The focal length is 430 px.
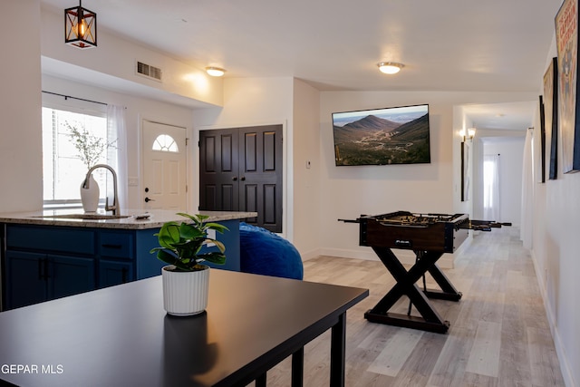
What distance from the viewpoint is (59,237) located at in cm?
257

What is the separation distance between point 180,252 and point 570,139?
1867 mm

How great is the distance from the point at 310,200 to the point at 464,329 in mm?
3340

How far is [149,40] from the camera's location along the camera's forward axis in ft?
14.9

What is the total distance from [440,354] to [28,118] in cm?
353

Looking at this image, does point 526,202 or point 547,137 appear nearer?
point 547,137

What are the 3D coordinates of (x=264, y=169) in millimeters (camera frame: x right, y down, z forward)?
(-360, -329, 6000)

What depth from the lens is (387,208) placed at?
6191 mm

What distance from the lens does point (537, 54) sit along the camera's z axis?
3.93 metres

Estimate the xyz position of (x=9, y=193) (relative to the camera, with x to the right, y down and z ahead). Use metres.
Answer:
(-2.14, 0.00, 3.29)

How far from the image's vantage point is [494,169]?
451 inches

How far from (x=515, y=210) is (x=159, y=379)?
12.1 m

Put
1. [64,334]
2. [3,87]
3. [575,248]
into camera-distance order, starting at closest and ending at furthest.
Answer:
1. [64,334]
2. [575,248]
3. [3,87]

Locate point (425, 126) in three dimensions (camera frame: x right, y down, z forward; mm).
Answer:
(1785, -884, 5668)

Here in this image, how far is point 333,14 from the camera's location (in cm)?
343

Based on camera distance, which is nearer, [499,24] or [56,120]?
[499,24]

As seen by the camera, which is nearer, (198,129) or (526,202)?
(198,129)

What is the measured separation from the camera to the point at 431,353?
9.22 ft

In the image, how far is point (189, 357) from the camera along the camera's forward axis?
2.78 feet

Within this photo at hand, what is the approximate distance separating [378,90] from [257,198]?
7.49ft

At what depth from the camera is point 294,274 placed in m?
3.42

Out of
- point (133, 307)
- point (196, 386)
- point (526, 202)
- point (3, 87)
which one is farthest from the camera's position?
point (526, 202)

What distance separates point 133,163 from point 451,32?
3.91 metres
